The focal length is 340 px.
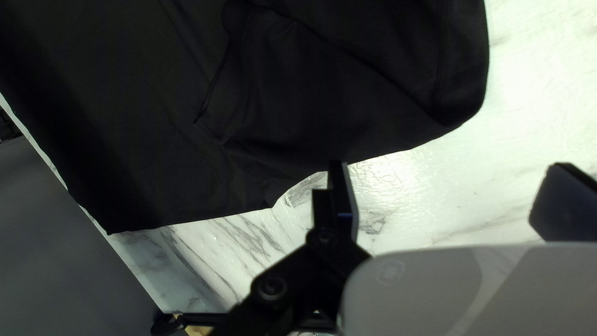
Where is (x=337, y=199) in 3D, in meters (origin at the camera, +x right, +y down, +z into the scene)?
(0.013, 0.008, 0.115)

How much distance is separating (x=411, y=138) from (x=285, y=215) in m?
0.19

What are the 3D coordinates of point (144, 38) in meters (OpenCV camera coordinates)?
(-0.170, -0.150, 0.367)

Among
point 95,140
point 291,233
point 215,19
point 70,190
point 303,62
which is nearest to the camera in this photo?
point 303,62

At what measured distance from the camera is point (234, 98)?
34.7 cm

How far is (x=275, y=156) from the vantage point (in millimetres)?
348

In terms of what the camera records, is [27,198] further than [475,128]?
Yes

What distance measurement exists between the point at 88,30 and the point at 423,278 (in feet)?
1.54

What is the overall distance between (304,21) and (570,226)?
0.23 meters

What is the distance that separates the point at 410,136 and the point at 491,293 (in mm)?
223

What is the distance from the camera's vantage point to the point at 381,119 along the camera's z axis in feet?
0.93

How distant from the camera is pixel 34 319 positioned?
573 mm

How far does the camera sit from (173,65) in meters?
0.37

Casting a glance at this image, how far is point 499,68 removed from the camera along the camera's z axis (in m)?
0.24

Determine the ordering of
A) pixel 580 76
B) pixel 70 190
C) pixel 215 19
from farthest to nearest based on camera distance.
pixel 70 190, pixel 215 19, pixel 580 76

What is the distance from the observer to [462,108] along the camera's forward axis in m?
0.26

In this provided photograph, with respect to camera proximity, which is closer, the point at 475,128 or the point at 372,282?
the point at 372,282

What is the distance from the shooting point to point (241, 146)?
363 millimetres

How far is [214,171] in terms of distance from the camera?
1.397 feet

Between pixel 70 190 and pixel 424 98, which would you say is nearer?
pixel 424 98

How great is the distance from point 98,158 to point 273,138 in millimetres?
338

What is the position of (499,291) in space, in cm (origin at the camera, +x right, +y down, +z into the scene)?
(4.0, 2.3, 6.7)

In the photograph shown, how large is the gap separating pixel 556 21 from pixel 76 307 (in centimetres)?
78.6
